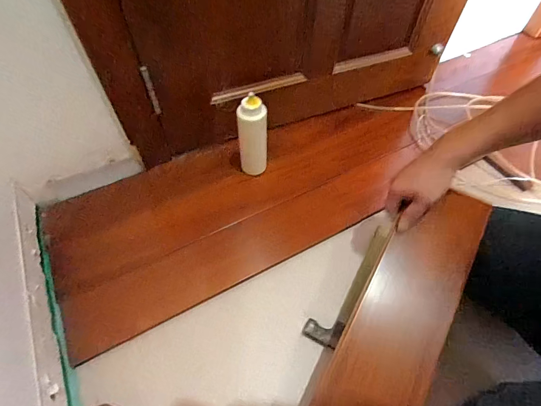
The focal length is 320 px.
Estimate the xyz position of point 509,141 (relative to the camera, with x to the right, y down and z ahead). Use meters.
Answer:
(0.332, -0.086, 0.445)

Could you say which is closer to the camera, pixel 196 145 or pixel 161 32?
pixel 161 32

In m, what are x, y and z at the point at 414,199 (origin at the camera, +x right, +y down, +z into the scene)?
(0.231, -0.006, 0.512)

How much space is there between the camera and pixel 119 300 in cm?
62.7

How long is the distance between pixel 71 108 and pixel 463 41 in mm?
1230

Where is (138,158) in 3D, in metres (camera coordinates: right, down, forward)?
(-0.311, -0.105, 0.756)

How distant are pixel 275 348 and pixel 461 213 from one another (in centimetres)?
40.3

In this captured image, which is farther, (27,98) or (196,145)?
(196,145)

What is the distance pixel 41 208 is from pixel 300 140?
64.3 cm

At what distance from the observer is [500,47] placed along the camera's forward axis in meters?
1.22

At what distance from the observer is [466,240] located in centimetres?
51.9

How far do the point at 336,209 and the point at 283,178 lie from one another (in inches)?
5.83

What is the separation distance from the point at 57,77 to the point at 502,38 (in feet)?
4.74

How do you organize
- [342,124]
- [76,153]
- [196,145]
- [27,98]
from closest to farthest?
1. [27,98]
2. [76,153]
3. [196,145]
4. [342,124]

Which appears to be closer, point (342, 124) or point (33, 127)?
point (33, 127)

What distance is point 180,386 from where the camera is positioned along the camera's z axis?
551 mm

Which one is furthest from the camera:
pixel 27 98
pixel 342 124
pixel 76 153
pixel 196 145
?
pixel 342 124

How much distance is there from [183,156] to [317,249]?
407 mm

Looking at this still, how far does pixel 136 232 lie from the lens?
0.71 meters

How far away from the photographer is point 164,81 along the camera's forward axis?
2.302ft

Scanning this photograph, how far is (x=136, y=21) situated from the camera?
2.074ft

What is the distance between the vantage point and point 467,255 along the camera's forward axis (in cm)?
51.6

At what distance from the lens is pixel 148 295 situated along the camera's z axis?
24.84 inches
